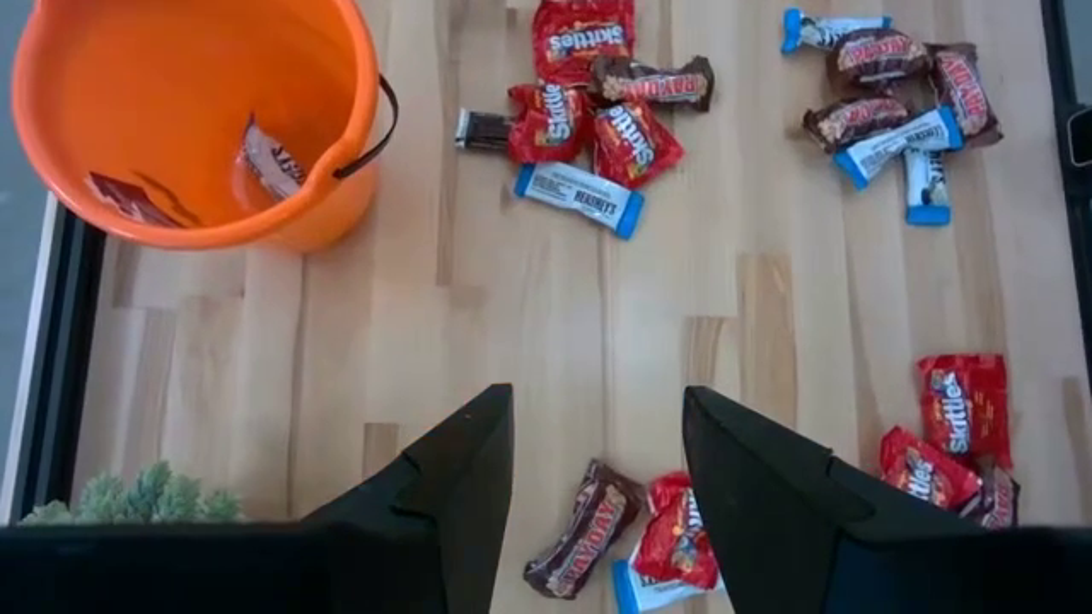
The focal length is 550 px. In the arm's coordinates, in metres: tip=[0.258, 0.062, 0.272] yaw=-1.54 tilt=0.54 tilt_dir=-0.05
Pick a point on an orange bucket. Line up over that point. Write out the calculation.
Orange bucket: at (149, 75)
Where the gripper would land: (550, 414)
Gap right in the image ≈ -0.233 m
Gap up in the image ≈ 0.191 m
Image right, in the arm's axes = (cos(yaw), sin(yaw)) = (cos(-1.54), sin(-1.54)) = (0.031, -1.000)
Image up, in the arm's axes = (-sin(yaw), cos(yaw)) = (1.000, 0.031)
Move = gap right * image right + gap up * image up = -0.233 * (0.031, -1.000) + 0.191 * (1.000, 0.031) = (0.184, 0.239) m
New position = tip + move = (0.258, 0.062) + (0.184, 0.239) = (0.442, 0.301) m
Length of the move = sqrt(0.184^2 + 0.239^2) = 0.302 m
Lined up before moving (within 0.02 m)? 0.302 >= 0.02, so no
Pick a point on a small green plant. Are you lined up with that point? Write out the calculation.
Small green plant: at (161, 500)
Where the gripper would land: (550, 414)
Gap right in the image ≈ -0.208 m
Gap up in the image ≈ -0.045 m
Image right, in the arm's axes = (cos(yaw), sin(yaw)) = (cos(-1.54), sin(-1.54)) = (0.031, -1.000)
Image up, in the arm's axes = (-sin(yaw), cos(yaw)) = (1.000, 0.031)
Move = gap right * image right + gap up * image up = -0.208 * (0.031, -1.000) + (-0.045) * (1.000, 0.031) = (-0.051, 0.207) m
New position = tip + move = (0.258, 0.062) + (-0.051, 0.207) = (0.207, 0.269) m
Length of the move = sqrt((-0.051)^2 + 0.207^2) = 0.213 m
Lined up (within 0.02 m)? 0.213 >= 0.02, so no
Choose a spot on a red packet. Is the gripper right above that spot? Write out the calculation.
Red packet: at (964, 377)
Where the gripper would land: (550, 414)
Gap right in the image ≈ 0.303 m
Gap up in the image ≈ 0.024 m
Image right, in the arm's axes = (cos(yaw), sin(yaw)) = (cos(-1.54), sin(-1.54)) = (0.031, -1.000)
Image up, in the arm's axes = (-sin(yaw), cos(yaw)) = (1.000, 0.031)
Move = gap right * image right + gap up * image up = 0.303 * (0.031, -1.000) + 0.024 * (1.000, 0.031) = (0.033, -0.302) m
New position = tip + move = (0.258, 0.062) + (0.033, -0.302) = (0.291, -0.240) m
Length of the move = sqrt(0.033^2 + (-0.302)^2) = 0.304 m
Lined up (within 0.02 m)? 0.304 >= 0.02, so no
